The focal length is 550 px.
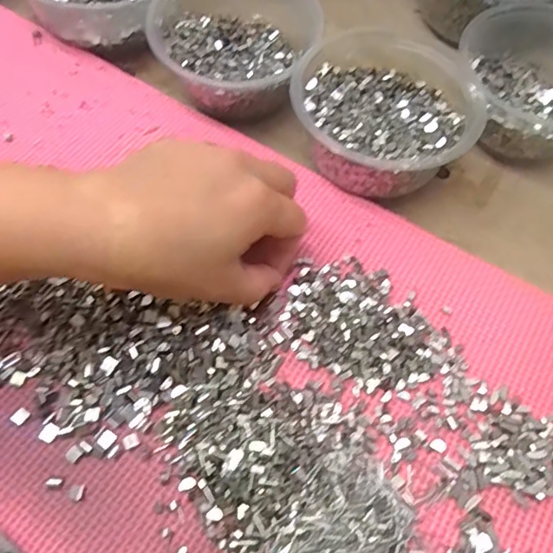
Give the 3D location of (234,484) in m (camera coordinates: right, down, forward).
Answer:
(-0.020, 0.099, 0.262)

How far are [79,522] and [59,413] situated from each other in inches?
2.09

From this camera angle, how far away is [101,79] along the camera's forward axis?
39.8cm

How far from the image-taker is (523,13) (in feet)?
1.266

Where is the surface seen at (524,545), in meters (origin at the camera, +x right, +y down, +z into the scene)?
(0.118, 0.127, 0.263)

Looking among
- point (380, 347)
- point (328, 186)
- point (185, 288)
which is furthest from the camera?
point (328, 186)

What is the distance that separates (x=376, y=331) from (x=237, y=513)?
117mm

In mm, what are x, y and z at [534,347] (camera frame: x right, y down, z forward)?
(145, 40, 311)

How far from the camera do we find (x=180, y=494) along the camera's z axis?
26.4 centimetres

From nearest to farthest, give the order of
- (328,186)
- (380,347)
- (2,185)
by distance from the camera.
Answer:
(2,185)
(380,347)
(328,186)

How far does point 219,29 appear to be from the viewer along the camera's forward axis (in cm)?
40.5

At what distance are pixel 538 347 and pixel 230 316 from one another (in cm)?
17.3

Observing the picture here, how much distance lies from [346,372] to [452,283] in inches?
3.48

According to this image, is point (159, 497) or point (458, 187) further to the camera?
point (458, 187)

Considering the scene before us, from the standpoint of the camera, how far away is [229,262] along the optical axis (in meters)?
0.264

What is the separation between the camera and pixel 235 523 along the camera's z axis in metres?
0.259

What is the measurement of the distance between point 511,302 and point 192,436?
19.7 cm

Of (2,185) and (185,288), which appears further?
(185,288)

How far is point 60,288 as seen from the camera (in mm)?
309

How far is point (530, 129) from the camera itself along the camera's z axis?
0.359m

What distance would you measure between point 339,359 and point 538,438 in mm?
108

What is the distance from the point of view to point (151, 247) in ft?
0.767

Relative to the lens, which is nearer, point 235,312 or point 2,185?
point 2,185
